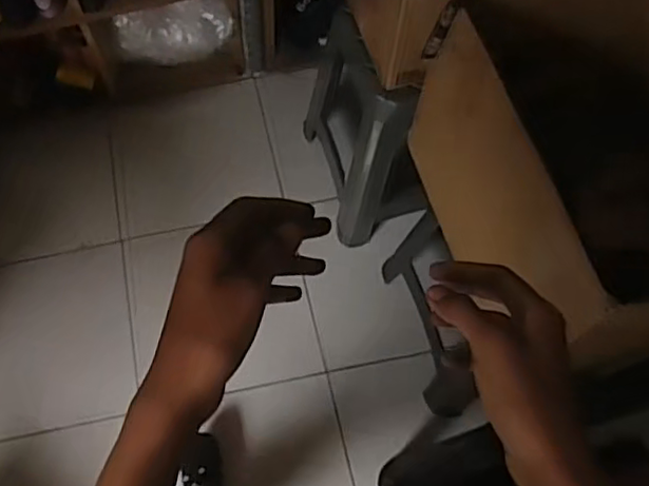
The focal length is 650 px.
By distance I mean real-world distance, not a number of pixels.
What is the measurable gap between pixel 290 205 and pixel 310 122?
1163 mm

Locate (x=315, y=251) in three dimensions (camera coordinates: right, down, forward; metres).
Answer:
(-0.024, 0.018, 1.469)

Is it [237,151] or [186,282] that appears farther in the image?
[237,151]

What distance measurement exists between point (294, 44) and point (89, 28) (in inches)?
25.08

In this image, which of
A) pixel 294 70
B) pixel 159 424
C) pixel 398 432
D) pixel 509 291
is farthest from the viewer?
pixel 294 70

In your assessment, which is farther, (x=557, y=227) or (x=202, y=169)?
(x=202, y=169)

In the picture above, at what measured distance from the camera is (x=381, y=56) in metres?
1.08

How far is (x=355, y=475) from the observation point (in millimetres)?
1322

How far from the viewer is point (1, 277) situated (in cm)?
140.1

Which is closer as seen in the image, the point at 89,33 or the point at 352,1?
the point at 352,1

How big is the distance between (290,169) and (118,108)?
46.6cm

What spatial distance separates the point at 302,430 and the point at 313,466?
71mm

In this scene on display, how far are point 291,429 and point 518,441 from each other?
105.6 centimetres

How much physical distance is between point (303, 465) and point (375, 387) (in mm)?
212

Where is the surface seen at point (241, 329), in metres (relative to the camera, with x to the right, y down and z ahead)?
(-0.043, 0.044, 0.336)

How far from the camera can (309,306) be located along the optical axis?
1.44 metres

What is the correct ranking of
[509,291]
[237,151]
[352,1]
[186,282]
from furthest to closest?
[237,151]
[352,1]
[509,291]
[186,282]

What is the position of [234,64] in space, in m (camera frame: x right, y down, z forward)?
(-0.228, -0.451, 1.616)

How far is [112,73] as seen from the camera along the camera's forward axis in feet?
5.00

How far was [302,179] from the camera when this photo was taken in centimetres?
164.8

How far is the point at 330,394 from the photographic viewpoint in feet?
4.54

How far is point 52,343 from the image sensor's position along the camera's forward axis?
147.1cm

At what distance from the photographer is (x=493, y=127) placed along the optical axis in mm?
777
